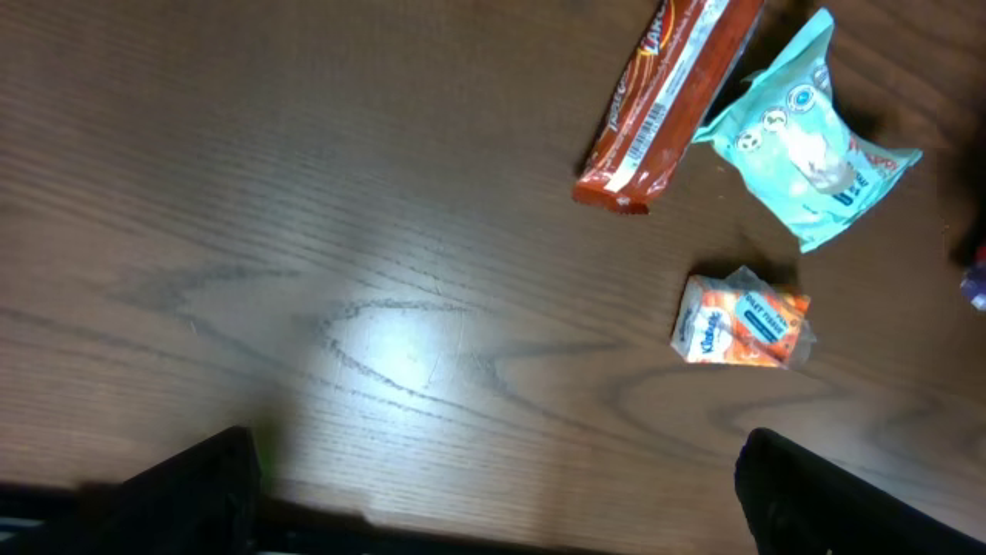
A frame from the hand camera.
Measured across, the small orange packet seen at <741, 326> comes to 0.077 meters.
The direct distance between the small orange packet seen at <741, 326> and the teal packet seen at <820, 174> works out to 0.099 meters.
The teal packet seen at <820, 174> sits 0.269 meters from the camera.
